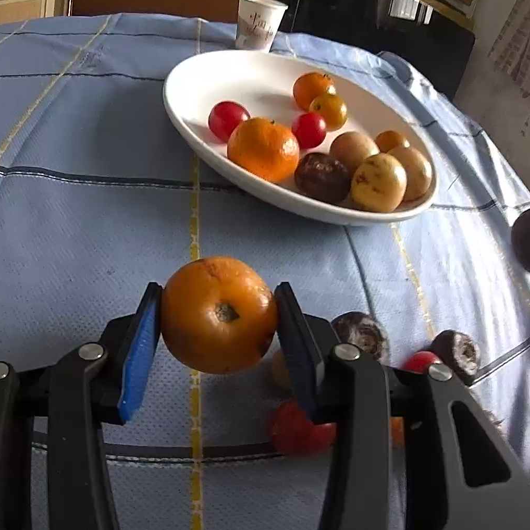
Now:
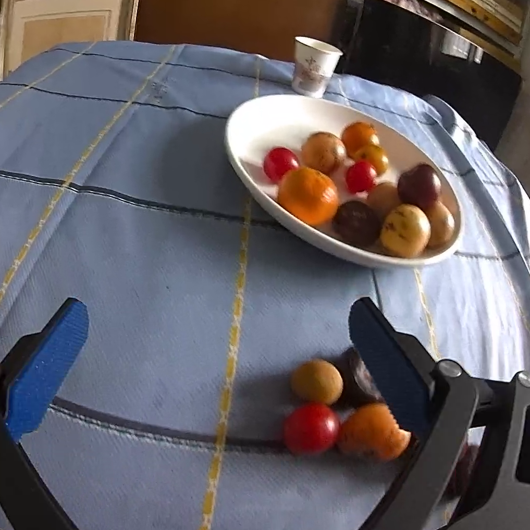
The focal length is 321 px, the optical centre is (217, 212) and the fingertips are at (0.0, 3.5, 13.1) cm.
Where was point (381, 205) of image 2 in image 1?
[347, 156]
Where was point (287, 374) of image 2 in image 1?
[265, 361]
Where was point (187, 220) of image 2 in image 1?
[127, 191]
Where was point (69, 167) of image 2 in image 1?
out of view
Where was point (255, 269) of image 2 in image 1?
[210, 239]
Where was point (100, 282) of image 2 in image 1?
[32, 275]
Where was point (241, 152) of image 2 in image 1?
[184, 112]
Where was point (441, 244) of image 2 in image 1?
[420, 195]
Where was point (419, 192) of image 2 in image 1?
[389, 141]
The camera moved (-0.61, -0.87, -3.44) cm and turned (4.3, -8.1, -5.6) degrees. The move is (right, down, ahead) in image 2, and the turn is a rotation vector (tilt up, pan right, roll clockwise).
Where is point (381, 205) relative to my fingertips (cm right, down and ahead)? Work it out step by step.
Match in image 1: (347, 156)
Lens distortion: too large to triangulate
Depth by eye ≈ 24.8 cm
Right of the camera ≈ 13.9 cm
Down from the camera ≈ -0.7 cm
From the fingertips = (right, down, depth) - fingertips = (13.9, -0.7, 24.8) - (0.0, 3.5, 13.1) = (13.9, -4.2, 11.7) cm
Would closing now pinch that exact spot? no
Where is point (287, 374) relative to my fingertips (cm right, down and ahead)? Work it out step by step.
Match in image 1: (265, 361)
Lens distortion: too large to triangulate
Depth by eye ≈ 17.0 cm
Right of the camera ≈ 4.1 cm
Down from the camera ≈ 9.6 cm
From the fingertips = (right, down, depth) - fingertips = (4.1, 9.6, 17.0) - (0.0, 3.5, 13.1) = (4.1, 6.1, 3.9) cm
Would closing now pinch that exact spot? no
